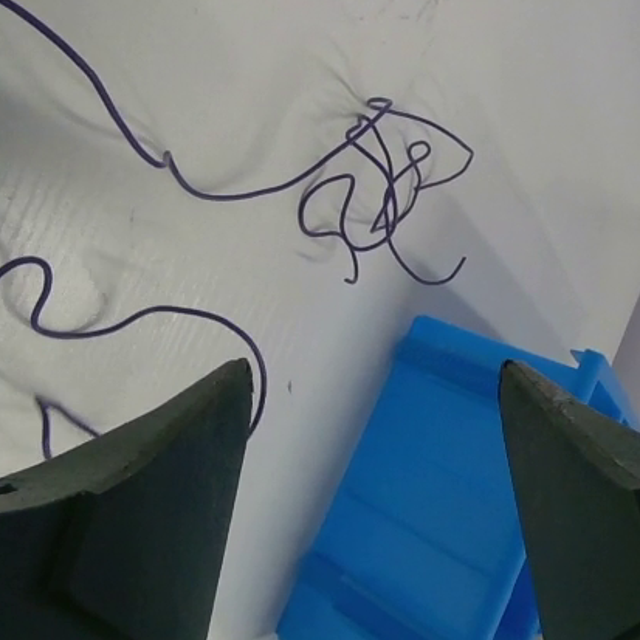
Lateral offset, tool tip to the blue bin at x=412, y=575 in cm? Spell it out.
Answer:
Right by two centimetres
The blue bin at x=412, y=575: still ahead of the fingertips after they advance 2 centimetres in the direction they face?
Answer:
No
